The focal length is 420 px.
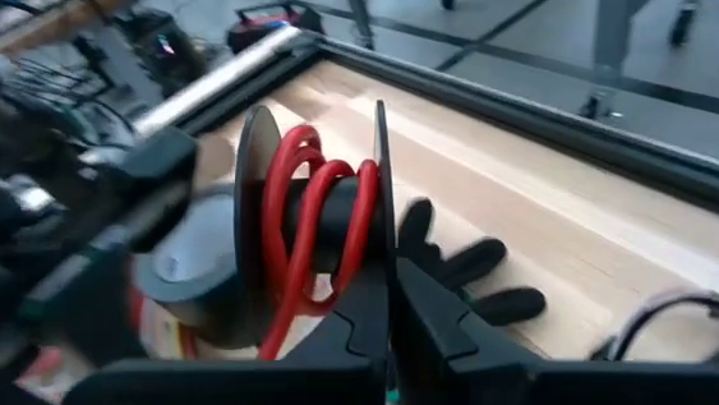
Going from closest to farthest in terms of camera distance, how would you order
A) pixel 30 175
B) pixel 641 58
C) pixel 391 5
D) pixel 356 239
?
pixel 356 239
pixel 30 175
pixel 641 58
pixel 391 5

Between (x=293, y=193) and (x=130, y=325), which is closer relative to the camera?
(x=293, y=193)

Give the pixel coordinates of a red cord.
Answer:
[303,225]

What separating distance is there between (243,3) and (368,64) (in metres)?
3.54

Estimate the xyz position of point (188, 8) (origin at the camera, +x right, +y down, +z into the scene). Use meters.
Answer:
(-1.656, -1.877, 3.978)

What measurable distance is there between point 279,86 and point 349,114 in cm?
15.6

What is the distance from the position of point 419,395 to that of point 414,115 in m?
0.38

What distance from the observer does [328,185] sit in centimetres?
12.2

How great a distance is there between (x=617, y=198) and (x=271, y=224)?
0.897 feet

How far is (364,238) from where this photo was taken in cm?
11.0

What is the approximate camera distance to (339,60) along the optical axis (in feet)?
1.85

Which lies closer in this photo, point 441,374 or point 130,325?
point 441,374

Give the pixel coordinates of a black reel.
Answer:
(252,199)

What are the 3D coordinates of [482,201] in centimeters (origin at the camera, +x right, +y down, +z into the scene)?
(9.6, -0.1, 33.0)

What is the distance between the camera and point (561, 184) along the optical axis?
1.041ft

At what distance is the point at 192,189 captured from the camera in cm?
18.4

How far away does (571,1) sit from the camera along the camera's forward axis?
2032 mm

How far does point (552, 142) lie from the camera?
342 millimetres

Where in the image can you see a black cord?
[680,320]

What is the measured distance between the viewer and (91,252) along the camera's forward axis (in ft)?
0.45

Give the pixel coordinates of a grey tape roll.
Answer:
(188,282)
